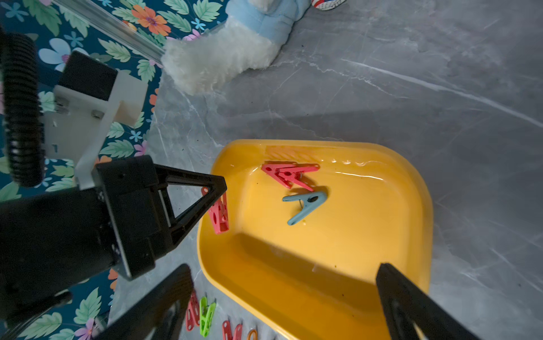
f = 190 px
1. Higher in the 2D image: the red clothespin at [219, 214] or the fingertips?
the red clothespin at [219, 214]
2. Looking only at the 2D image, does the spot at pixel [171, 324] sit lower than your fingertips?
yes
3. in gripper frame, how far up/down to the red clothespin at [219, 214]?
down by 6.2 centimetres
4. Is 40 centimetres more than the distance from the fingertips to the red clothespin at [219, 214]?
yes
